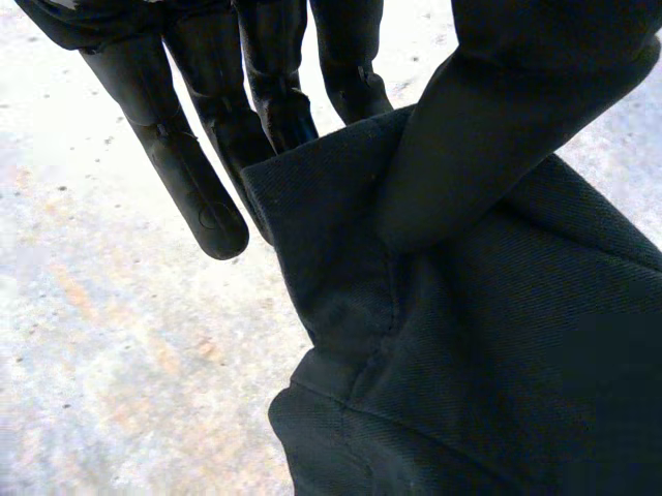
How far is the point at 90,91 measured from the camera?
26.40 inches

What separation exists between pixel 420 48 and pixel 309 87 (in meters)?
0.24

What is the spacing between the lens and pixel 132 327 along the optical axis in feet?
1.99

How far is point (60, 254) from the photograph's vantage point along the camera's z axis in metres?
0.61

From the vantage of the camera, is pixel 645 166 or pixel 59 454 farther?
pixel 645 166

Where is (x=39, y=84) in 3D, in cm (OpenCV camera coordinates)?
(-47.8, -27.4, 65.8)

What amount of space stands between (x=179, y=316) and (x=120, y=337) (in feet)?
0.29

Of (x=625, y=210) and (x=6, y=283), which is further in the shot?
(x=625, y=210)

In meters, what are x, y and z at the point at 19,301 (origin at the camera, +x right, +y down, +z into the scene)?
(-0.457, 0.073, 0.588)

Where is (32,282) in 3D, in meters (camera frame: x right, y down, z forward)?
(-0.443, 0.046, 0.596)

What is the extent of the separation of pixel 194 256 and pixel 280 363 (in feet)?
0.71

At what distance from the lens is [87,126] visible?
2.151ft

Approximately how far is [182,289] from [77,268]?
159mm

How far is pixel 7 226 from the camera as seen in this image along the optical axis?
1.986 ft

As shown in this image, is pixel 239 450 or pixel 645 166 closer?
pixel 239 450

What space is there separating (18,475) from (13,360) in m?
0.15

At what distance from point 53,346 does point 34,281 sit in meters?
0.10

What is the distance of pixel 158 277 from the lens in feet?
2.05

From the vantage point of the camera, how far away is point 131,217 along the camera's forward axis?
2.092 ft

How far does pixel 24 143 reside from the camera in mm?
634

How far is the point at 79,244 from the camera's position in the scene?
61.7cm
